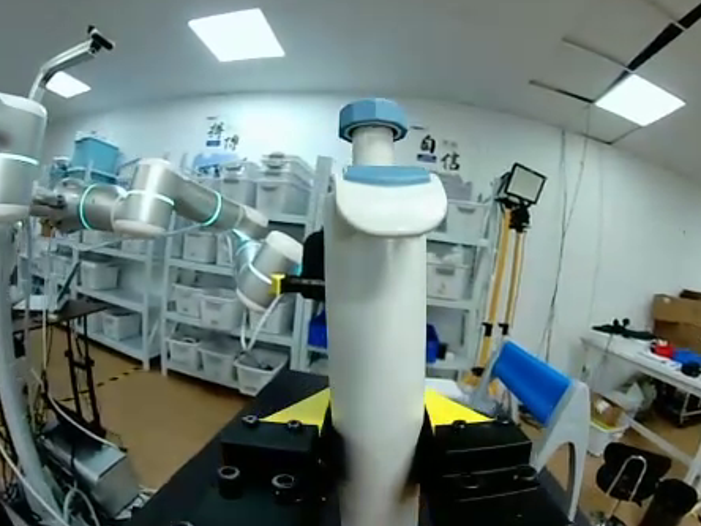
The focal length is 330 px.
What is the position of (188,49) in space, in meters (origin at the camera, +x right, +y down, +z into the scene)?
(-1.364, -1.735, 2.083)

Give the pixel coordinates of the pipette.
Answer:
(381, 299)

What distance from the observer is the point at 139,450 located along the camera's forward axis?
1319 mm

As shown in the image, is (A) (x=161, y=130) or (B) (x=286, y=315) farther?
(A) (x=161, y=130)

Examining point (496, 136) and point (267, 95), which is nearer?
point (496, 136)

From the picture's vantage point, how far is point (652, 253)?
234.4 cm

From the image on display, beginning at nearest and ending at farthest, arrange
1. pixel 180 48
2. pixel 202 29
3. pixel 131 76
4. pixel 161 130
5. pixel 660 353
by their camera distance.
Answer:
pixel 660 353
pixel 202 29
pixel 180 48
pixel 131 76
pixel 161 130

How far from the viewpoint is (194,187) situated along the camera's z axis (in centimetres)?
78.1

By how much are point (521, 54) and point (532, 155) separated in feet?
3.49

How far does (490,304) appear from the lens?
2032 millimetres

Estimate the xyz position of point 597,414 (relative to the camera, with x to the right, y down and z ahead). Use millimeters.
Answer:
(1710, 1067, 1677)

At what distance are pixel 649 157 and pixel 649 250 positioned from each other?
39.30 inches

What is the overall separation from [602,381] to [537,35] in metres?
2.96

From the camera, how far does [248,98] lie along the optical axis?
2849 mm

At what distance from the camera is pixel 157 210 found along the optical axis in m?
0.66

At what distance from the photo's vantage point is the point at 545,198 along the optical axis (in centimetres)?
250.3

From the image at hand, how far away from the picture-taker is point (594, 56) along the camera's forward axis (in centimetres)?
139.2

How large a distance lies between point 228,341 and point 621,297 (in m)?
3.58
